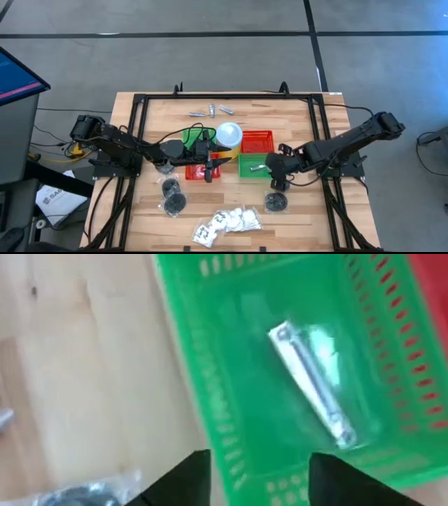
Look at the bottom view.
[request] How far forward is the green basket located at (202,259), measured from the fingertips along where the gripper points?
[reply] About 5.0 inches along the axis.
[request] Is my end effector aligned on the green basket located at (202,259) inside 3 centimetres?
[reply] No
